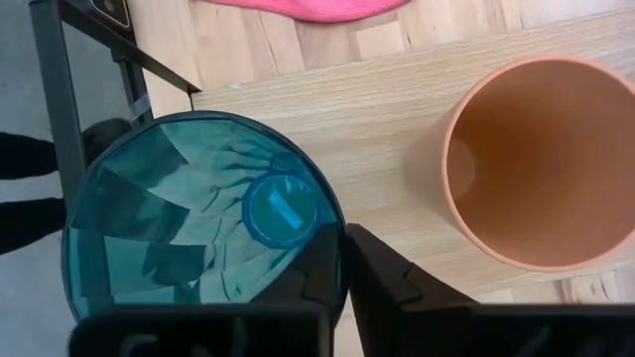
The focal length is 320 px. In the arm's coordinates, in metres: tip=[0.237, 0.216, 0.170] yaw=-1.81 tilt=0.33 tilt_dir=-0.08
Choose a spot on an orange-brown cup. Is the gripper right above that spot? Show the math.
Orange-brown cup: pixel (536, 164)
Where the gripper would land: (338, 198)
Gap right in the picture ≈ 0.111 m
Gap up in the picture ≈ 0.027 m
Picture right, in the arm's axes = (cos(yaw), sin(yaw)) = (cos(-1.81), sin(-1.81)) = (-0.237, -0.972)
Picture up, in the arm's axes = (-sin(yaw), cos(yaw)) = (0.972, -0.237)
Move = gap right × picture right + gap up × picture up = 0.111 × (-0.237, -0.972) + 0.027 × (0.972, -0.237) = (0.000, -0.114) m
New position = tip + move = (0.237, 0.216) + (0.000, -0.114) = (0.237, 0.102) m
Length of the move = √(0.000² + (-0.114)²) = 0.114 m
Lined up (within 0.02 m)? 0.114 ≥ 0.02, so no
